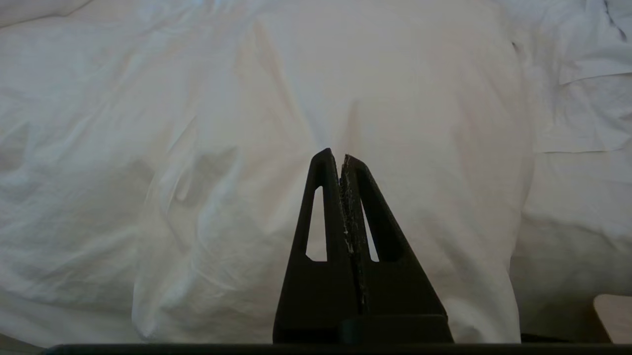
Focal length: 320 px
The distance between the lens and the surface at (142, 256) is 31.4 centimeters.
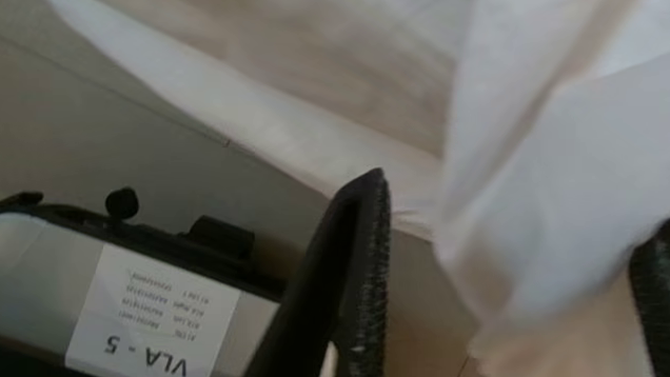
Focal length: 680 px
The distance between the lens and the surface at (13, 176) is 78.8 centimeters.
